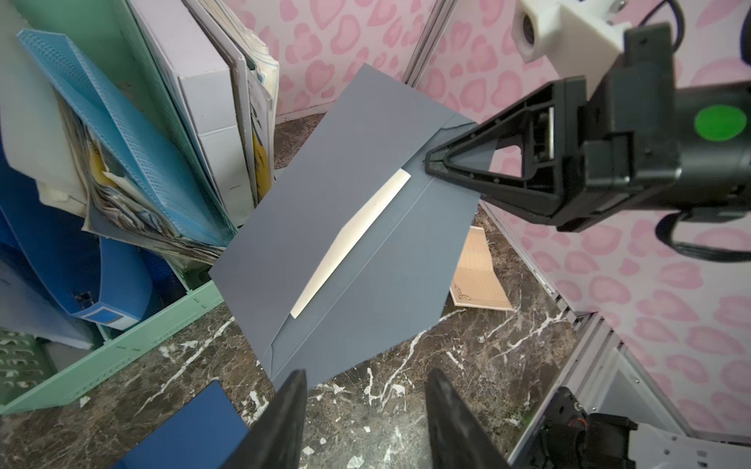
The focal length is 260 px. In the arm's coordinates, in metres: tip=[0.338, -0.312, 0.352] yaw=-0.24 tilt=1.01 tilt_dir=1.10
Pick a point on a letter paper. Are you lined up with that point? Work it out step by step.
Letter paper: at (353, 239)
Spot straight below the gripper: (287, 386)
Error right in the picture ≈ 0.009 m
Error up in the picture ≈ 0.084 m
Picture right, in the arm's axes = (cos(yaw), sin(yaw)) = (cos(-0.24), sin(-0.24)) = (0.971, -0.238)
Picture up, in the arm's axes = (-sin(yaw), cos(yaw)) = (0.238, 0.971)
Move = error right × picture right + error up × picture up = 0.009 × (0.971, -0.238) + 0.084 × (0.238, 0.971) = (0.029, 0.079) m
New position = tip + move = (0.338, -0.312) + (0.029, 0.079) = (0.367, -0.233) m
Distance to move = √(0.029² + 0.079²) = 0.084 m
Lined up (within 0.02 m)? 0.084 ≥ 0.02, so no
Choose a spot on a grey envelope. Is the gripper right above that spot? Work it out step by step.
Grey envelope: at (304, 194)
Spot straight below the gripper: (287, 386)
Error right in the picture ≈ -0.026 m (as if seen from straight overhead; perspective puts the point's pixel right of the landing spot)
Error up in the picture ≈ 0.122 m
Picture right, in the arm's axes = (cos(yaw), sin(yaw)) = (cos(-0.24), sin(-0.24)) = (0.971, -0.238)
Picture up, in the arm's axes = (-sin(yaw), cos(yaw)) = (0.238, 0.971)
Move = error right × picture right + error up × picture up = -0.026 × (0.971, -0.238) + 0.122 × (0.238, 0.971) = (0.004, 0.125) m
New position = tip + move = (0.338, -0.312) + (0.004, 0.125) = (0.342, -0.187) m
Distance to move = √(0.004² + 0.125²) = 0.125 m
Lined up (within 0.02 m)? 0.125 ≥ 0.02, so no
